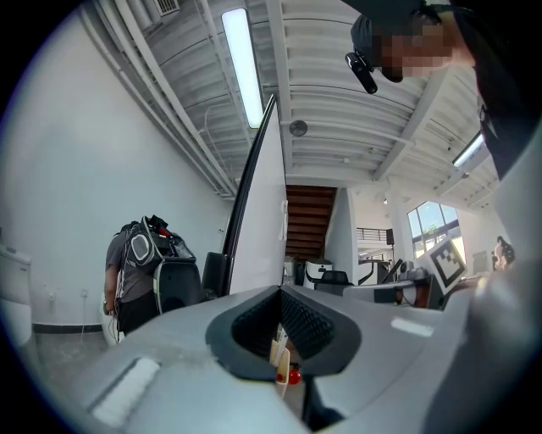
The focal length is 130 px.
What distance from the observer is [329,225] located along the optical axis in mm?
2928

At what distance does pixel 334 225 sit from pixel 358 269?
1172mm

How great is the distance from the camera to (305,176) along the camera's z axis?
2.141 meters

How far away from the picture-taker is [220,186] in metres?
2.815

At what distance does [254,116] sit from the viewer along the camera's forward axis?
1.188 m

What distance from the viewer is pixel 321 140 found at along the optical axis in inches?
66.09

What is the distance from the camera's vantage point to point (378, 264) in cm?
179.9

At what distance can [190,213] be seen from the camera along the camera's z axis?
2175 mm

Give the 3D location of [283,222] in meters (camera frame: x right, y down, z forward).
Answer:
(0.069, 0.027, 0.941)

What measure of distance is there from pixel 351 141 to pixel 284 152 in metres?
1.052

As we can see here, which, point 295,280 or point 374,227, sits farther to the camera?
point 374,227

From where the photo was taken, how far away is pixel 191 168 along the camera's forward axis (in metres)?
2.126

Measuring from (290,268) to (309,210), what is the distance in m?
1.321

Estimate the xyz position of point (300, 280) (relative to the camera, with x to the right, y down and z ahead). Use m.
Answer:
(0.570, 1.332, 2.590)

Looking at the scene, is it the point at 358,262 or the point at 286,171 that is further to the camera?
the point at 286,171

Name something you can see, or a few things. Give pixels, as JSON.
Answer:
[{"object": "holder", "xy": [280, 360]}]

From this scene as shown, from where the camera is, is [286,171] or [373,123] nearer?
[373,123]

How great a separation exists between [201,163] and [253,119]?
139.5 cm
